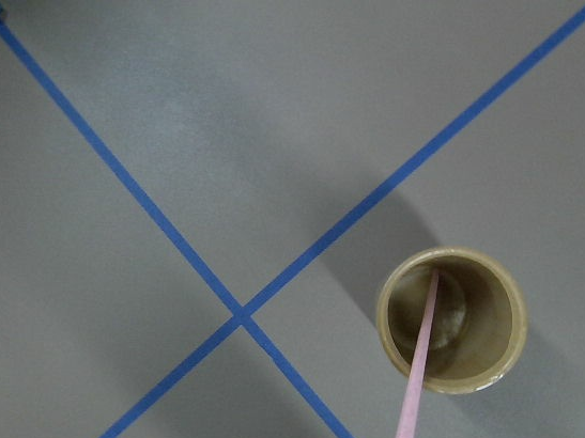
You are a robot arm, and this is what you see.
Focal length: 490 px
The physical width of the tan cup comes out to 8 cm.
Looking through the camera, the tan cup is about 34 cm away.
